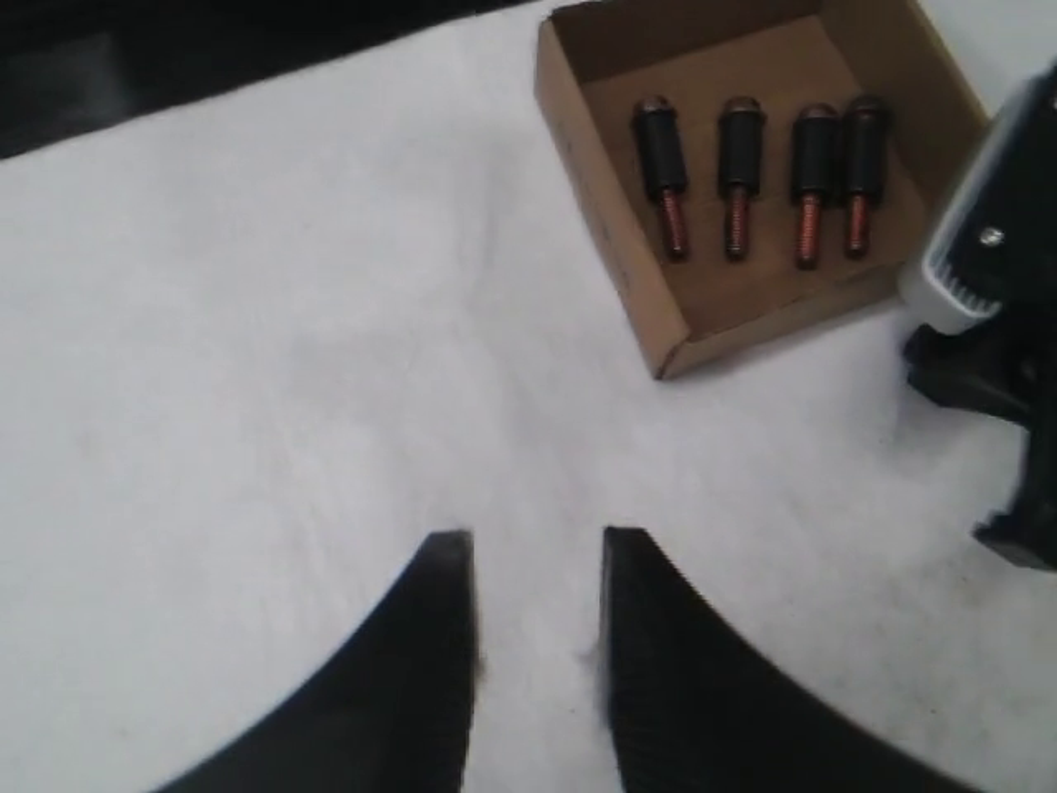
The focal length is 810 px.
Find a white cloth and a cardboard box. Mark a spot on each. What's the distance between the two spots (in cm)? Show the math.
White cloth: at (250, 365), depth ~ 30.8 cm
Cardboard box: at (603, 217), depth ~ 32.2 cm
Gap across the image ~ 14.7 cm
Depth gap = 32.2 - 30.8 = 1.4 cm
Total distance = sqrt(gap across the image**2 + depth gap**2) = sqrt(14.7**2 + 1.4**2) = 14.8 cm
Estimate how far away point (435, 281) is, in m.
0.33
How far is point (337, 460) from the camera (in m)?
0.31
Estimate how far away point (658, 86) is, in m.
0.37
